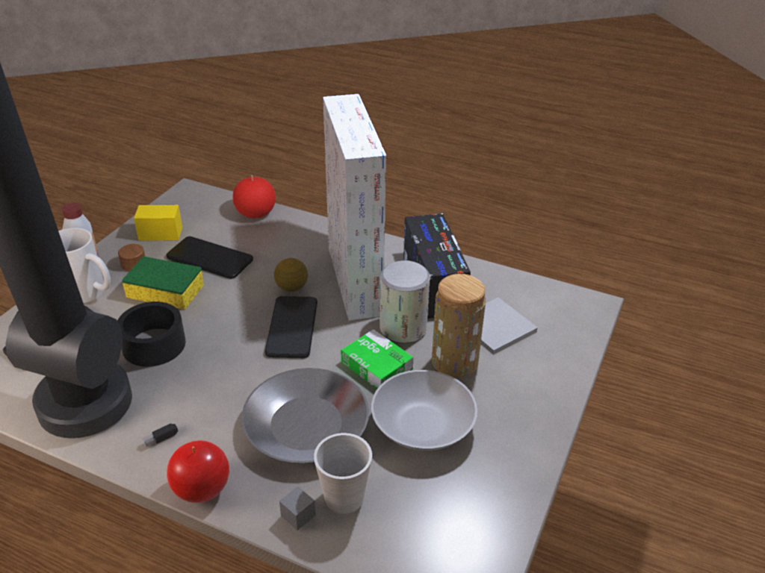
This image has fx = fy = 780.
Query: For this image, determine the depth of the tile near <503, 326>.
a: 753 mm b: 1228 mm
Result: b: 1228 mm
Query: Checking: how far is the cup near <343, 463> from my camera right now?
a: 2999 mm b: 1713 mm c: 978 mm d: 5251 mm
Result: c: 978 mm
Query: Next, the distance between the cup near <343, 463> and the jar near <458, 324>.
a: 115 mm b: 250 mm
Result: b: 250 mm
